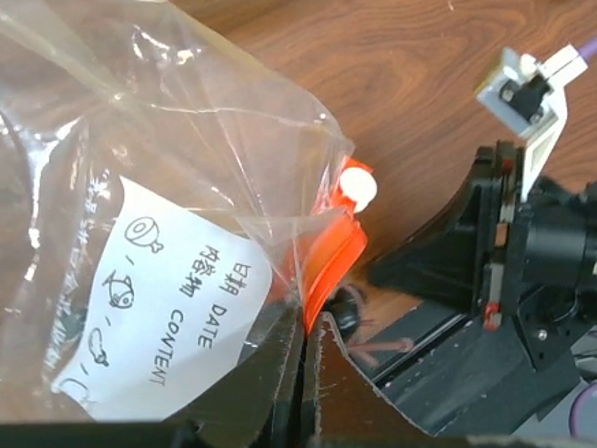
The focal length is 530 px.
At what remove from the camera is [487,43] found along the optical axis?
1.467 feet

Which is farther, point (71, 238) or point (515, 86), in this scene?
point (71, 238)

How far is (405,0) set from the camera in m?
0.41

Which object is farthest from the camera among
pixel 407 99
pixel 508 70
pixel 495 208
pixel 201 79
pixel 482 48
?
pixel 482 48

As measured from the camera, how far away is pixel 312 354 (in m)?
0.11

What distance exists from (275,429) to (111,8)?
0.32 metres

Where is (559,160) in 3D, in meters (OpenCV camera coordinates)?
(0.247, -0.060, 0.487)

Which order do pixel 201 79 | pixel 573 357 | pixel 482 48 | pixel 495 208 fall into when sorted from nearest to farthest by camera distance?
pixel 495 208
pixel 201 79
pixel 482 48
pixel 573 357

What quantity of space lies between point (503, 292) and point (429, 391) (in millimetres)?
143

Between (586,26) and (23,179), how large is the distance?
0.51 m

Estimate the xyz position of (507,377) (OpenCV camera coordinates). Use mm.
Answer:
(183, 134, 449)

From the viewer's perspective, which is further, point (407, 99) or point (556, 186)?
point (407, 99)

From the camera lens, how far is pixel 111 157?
33.1cm

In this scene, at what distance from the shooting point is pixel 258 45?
35.8 centimetres

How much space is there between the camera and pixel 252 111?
37.7cm

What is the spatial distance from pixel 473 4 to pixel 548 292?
0.856ft

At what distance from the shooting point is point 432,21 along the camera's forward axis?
0.42 m

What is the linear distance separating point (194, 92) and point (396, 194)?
0.540 ft

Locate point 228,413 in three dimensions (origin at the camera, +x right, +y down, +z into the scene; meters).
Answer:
(-0.010, 0.029, 0.081)

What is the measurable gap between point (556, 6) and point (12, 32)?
45.2 cm

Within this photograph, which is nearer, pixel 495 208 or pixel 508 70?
pixel 508 70

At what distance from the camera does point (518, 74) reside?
0.858 ft

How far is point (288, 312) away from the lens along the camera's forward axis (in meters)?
0.14
